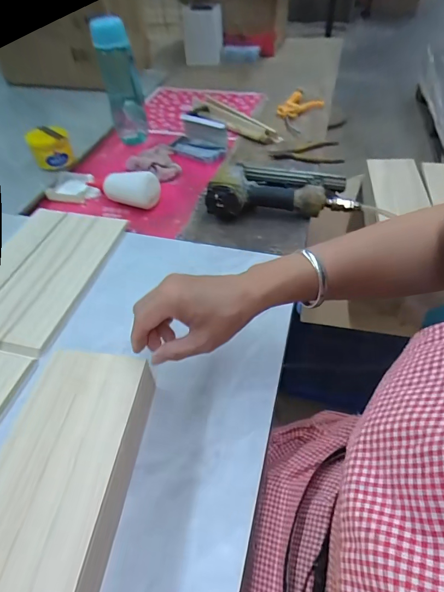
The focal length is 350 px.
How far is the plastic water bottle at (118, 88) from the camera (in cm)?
75.8
